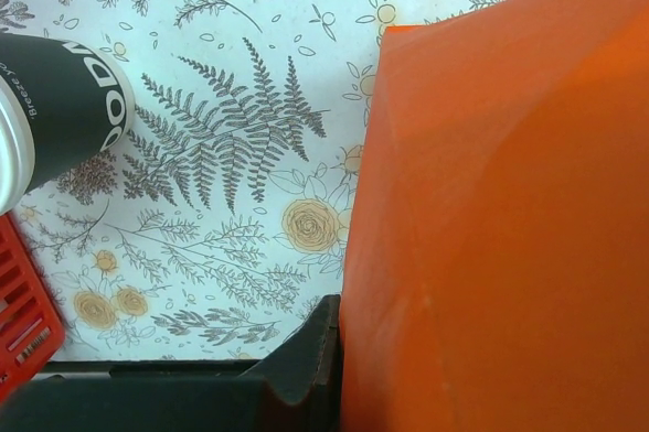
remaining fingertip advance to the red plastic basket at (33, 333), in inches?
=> Approx. 3.4 inches.
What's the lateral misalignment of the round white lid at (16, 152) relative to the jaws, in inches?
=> 5.5 inches left.
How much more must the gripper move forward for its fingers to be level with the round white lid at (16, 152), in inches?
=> Approx. 2.7 inches.
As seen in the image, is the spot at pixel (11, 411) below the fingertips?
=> Yes.
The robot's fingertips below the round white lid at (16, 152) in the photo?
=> Yes.
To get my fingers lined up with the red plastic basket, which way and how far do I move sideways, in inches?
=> 9.8 inches left.
